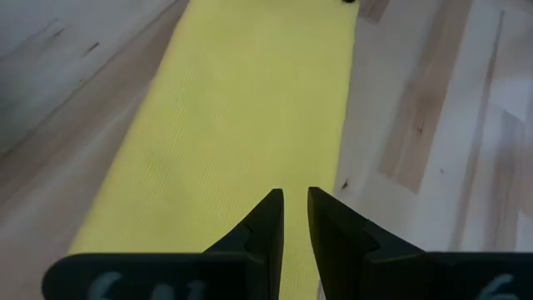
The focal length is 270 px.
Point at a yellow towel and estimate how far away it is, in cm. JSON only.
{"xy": [234, 137], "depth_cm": 18.9}
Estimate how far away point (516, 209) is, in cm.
22.3
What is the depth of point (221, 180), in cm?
17.7
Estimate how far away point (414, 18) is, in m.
0.292
